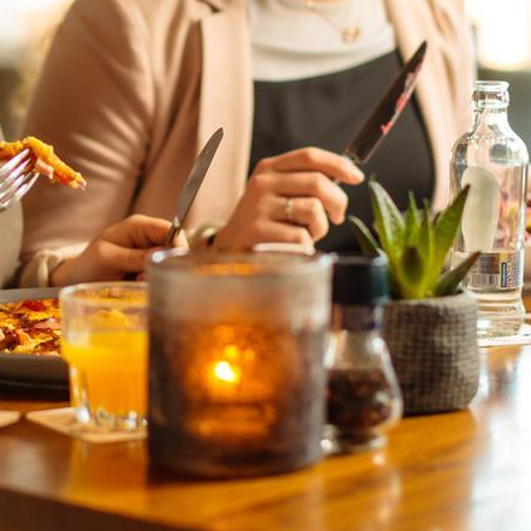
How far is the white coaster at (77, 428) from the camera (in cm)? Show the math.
Endpoints: (25, 415), (145, 437)
True size ~ 8.5 cm
Size in the image = sqrt((145 - 25)**2 + (437 - 415)**2) = 122 px
Focal length ~ 1600 px
Distance = focal length * true size / size in the image = 1600 * 8.5 / 122 = 111.5 cm
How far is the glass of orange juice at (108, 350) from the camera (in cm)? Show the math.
Endpoints: (102, 282), (102, 435)
True size ~ 10.4 cm
Size in the image = 435 - 282 = 153 px
Distance = focal length * true size / size in the image = 1600 * 10.4 / 153 = 108.8 cm
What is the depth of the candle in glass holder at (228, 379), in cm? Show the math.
Endpoints: (239, 252), (238, 478)
True size ~ 13.9 cm
Size in the image = sqrt((239 - 238)**2 + (478 - 252)**2) = 226 px
Distance = focal length * true size / size in the image = 1600 * 13.9 / 226 = 98.4 cm
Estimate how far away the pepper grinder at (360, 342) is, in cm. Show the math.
Endpoints: (365, 256), (364, 451)
True size ~ 12.6 cm
Size in the image = sqrt((365 - 364)**2 + (451 - 256)**2) = 195 px
Distance = focal length * true size / size in the image = 1600 * 12.6 / 195 = 103.4 cm
